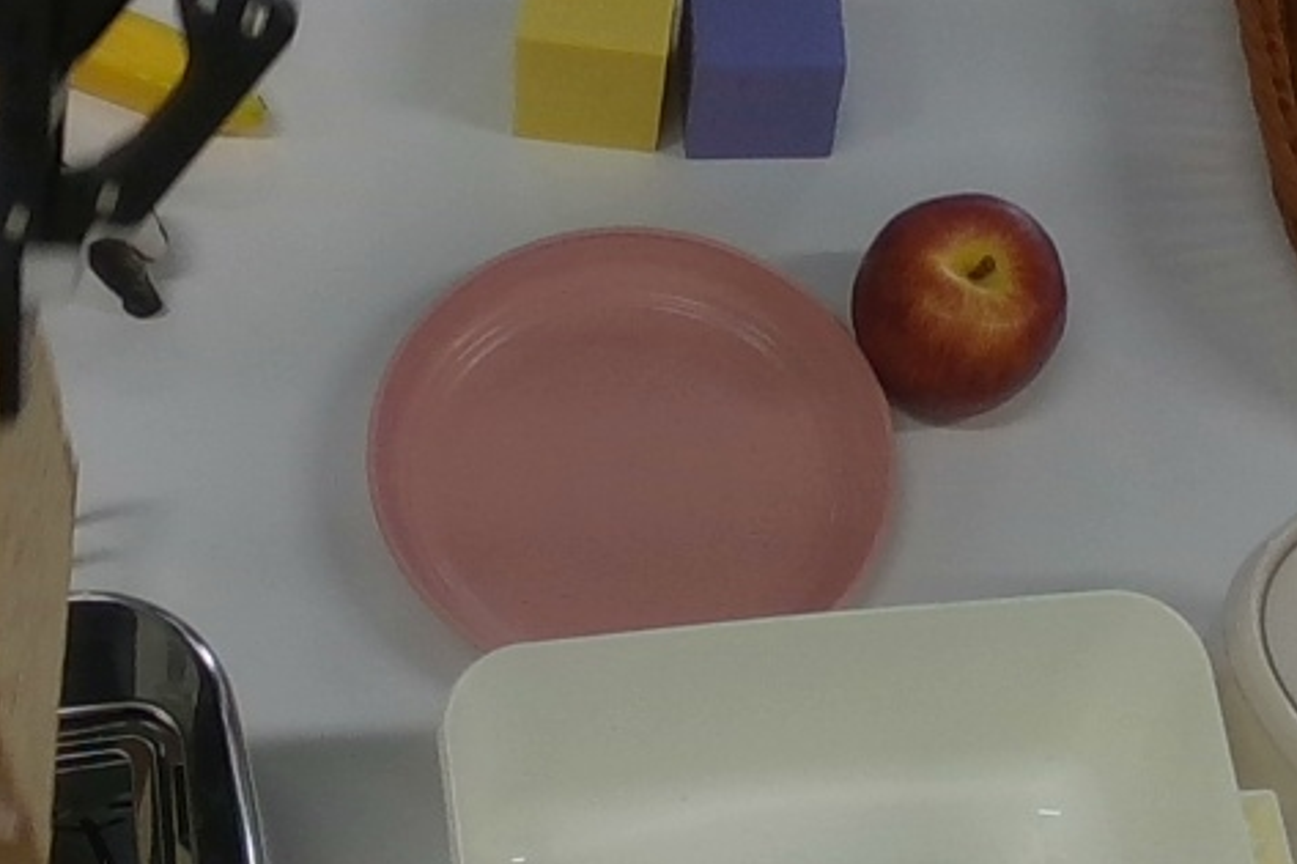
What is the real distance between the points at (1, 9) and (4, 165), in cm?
3.1
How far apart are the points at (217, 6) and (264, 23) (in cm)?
1.3
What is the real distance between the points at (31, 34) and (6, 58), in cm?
0.7
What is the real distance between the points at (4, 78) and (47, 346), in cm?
5.8
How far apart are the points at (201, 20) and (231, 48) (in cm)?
0.9
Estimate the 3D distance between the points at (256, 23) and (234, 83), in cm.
1.3
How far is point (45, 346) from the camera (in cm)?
50.3
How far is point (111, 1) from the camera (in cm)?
47.5
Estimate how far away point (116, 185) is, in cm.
48.5
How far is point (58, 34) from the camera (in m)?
0.475
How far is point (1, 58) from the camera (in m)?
0.470
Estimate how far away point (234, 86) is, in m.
0.480
